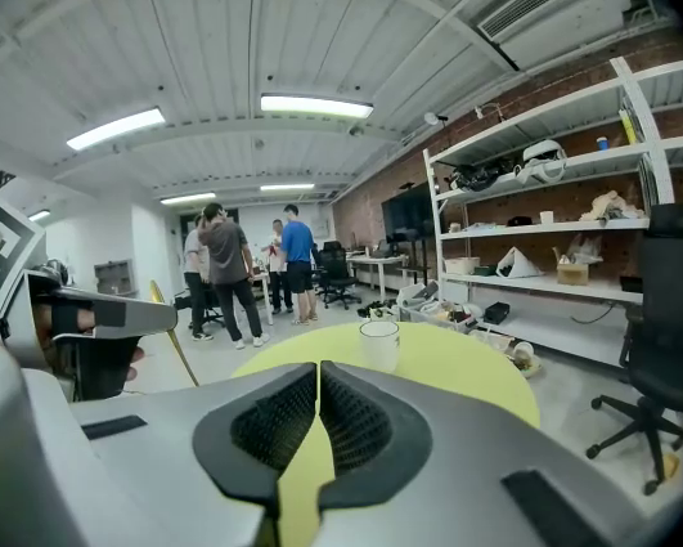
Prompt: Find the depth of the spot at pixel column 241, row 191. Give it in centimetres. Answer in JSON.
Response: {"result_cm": 478.5}

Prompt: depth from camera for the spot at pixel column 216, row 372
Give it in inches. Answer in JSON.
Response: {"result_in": 67.6}

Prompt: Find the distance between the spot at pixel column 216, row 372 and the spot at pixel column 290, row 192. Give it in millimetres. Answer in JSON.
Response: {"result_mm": 5149}

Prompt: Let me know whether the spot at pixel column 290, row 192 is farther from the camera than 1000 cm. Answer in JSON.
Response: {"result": false}

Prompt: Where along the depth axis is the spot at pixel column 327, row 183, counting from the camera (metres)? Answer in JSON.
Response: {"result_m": 5.195}

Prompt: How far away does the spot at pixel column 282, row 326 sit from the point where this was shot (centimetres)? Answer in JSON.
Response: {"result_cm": 297.2}

